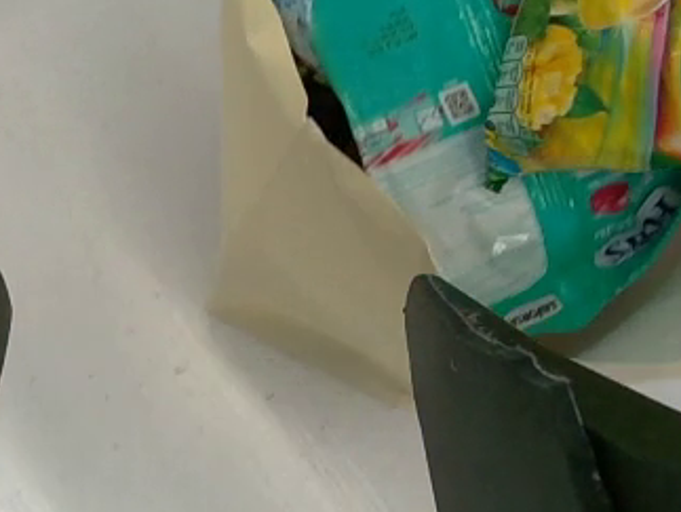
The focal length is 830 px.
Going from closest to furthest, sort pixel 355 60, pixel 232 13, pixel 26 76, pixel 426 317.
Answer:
1. pixel 426 317
2. pixel 232 13
3. pixel 355 60
4. pixel 26 76

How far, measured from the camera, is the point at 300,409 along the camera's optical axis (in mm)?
424

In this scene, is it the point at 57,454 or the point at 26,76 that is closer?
the point at 57,454

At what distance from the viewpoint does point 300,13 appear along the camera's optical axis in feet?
0.90

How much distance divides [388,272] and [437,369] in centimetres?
9.1

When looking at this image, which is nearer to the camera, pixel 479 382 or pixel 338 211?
pixel 479 382

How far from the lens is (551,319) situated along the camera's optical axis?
27.9cm

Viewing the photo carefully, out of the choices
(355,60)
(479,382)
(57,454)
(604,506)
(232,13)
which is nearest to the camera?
(604,506)

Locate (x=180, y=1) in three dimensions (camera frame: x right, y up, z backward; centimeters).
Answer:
(-9.3, 14.8, -46.2)

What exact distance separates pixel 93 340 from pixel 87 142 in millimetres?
108

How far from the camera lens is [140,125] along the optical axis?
442mm

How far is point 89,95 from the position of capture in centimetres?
44.1

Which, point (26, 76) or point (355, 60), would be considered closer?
point (355, 60)

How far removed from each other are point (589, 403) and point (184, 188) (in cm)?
36.6

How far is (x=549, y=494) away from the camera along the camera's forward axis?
8.7 cm

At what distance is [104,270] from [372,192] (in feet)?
0.88

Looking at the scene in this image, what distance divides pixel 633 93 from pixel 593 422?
17.7cm

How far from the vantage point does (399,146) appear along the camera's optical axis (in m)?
0.27

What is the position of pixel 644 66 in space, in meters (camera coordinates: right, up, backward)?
(0.084, 0.053, -0.239)

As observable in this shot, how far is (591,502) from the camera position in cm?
7.8

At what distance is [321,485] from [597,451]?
1.159 ft

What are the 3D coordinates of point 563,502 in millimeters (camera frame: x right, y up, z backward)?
(21, -24, -84)

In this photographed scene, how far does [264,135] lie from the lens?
203 millimetres
